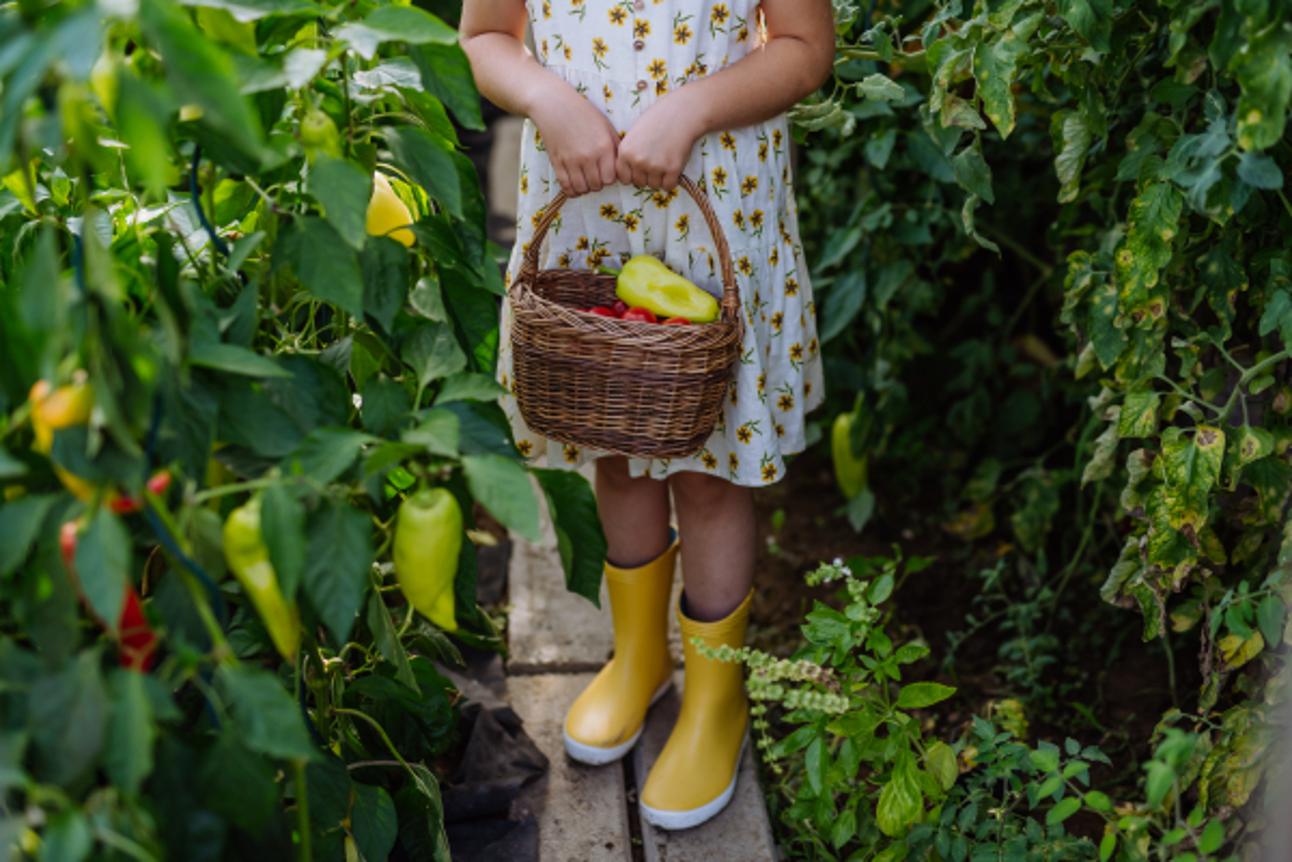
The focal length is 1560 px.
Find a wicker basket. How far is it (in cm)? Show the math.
Position in the image: (619, 358)
Edges: (513, 324), (726, 393)
Apparent span = sqrt((726 - 513)^2 + (393 - 324)^2) = 224 px
True span ≈ 20.4 cm
Distance from the camera = focal length * true span / apparent span = 1560 * 20.4 / 224 = 142.1 cm
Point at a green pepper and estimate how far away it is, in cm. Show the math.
Position in the image: (261, 578)
Edges: (233, 511), (293, 660)
Apparent span = sqrt((293 - 233)^2 + (660 - 511)^2) = 161 px
True span ≈ 11.6 cm
Distance from the camera = focal length * true span / apparent span = 1560 * 11.6 / 161 = 112.4 cm
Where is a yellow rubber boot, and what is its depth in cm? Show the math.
Position in the image: (703, 731)
Edges: (679, 828), (750, 591)
Apparent span = sqrt((750 - 679)^2 + (828 - 591)^2) = 247 px
True span ≈ 26.8 cm
Distance from the camera = focal length * true span / apparent span = 1560 * 26.8 / 247 = 169.3 cm
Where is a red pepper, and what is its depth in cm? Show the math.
Position in the image: (130, 608)
Edges: (67, 522), (149, 669)
Apparent span = sqrt((149 - 67)^2 + (669 - 522)^2) = 168 px
True span ≈ 12.1 cm
Distance from the camera = focal length * true span / apparent span = 1560 * 12.1 / 168 = 112.4 cm
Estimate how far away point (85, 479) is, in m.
1.076
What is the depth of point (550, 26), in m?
1.544
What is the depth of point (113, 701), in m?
1.061
